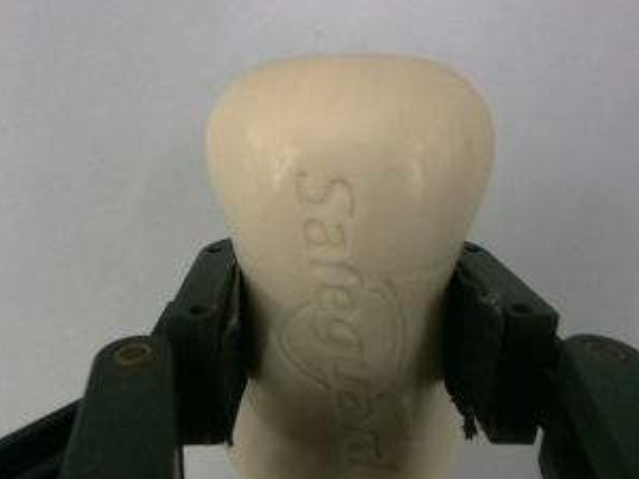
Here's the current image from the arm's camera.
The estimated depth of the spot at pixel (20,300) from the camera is 0.15 m.
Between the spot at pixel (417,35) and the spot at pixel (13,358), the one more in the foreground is the spot at pixel (417,35).
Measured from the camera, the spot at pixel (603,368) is 0.07 m away.
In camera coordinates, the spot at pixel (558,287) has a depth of 0.14 m.
